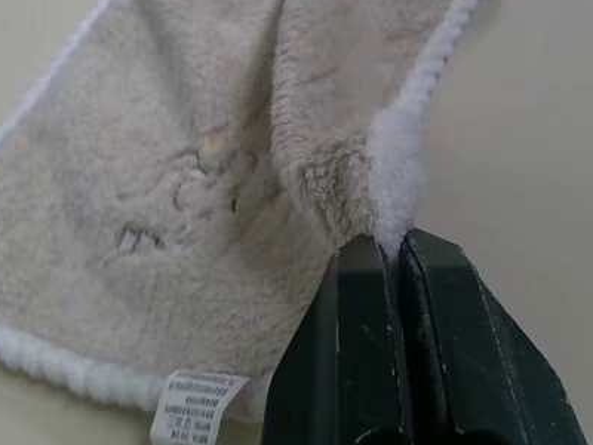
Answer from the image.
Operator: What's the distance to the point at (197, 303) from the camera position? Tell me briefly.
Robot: Looking through the camera, the point at (197, 303) is about 0.143 meters away.
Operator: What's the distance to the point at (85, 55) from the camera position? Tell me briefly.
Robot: Looking through the camera, the point at (85, 55) is about 0.245 meters away.
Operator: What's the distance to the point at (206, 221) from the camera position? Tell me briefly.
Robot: Looking through the camera, the point at (206, 221) is about 0.157 meters away.
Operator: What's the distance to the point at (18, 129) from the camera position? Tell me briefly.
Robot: Looking through the camera, the point at (18, 129) is about 0.229 meters away.
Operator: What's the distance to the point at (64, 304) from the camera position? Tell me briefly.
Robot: Looking through the camera, the point at (64, 304) is about 0.166 meters away.
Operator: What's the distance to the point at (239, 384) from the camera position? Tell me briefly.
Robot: Looking through the camera, the point at (239, 384) is about 0.122 meters away.
